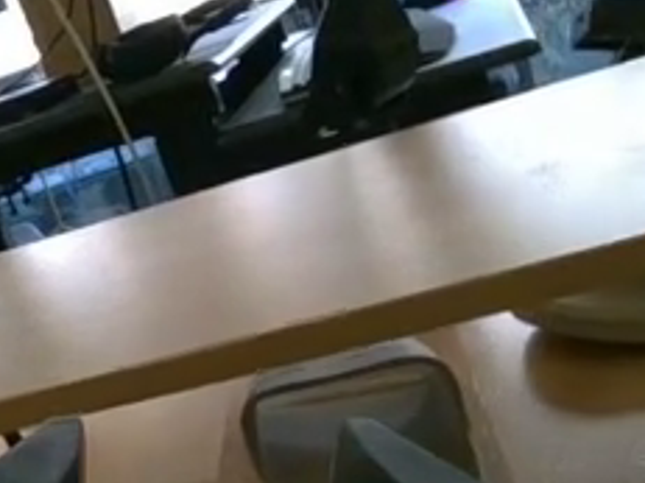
Question: What distance separates point (241, 478) from the camera?
1: 939 millimetres 2: 1341 millimetres 3: 461 millimetres 4: 658 millimetres
Answer: 3

Question: how far is point (241, 478) from point (210, 76) in real life
1: 202 millimetres 2: 368 millimetres 3: 672 millimetres
Answer: 3

Question: Tell me the distance between point (596, 266) and point (484, 20).
1: 341 millimetres 2: 982 millimetres 3: 579 millimetres 4: 201 millimetres
Answer: 2

Question: For point (484, 20) and point (367, 60), whose distance to the camera is larger?
1: point (367, 60) 2: point (484, 20)
Answer: 2

Question: Are the camera and point (492, 364) separated by more than 380 millimetres?
1: No 2: Yes
Answer: 2

Question: camera to point (205, 210) distance pls
1: 403 millimetres 2: 267 millimetres
Answer: 1

Question: Could you tell me how far apart point (367, 60) and point (205, 210) really are?
1: 568 millimetres 2: 335 millimetres 3: 964 millimetres
Answer: 2

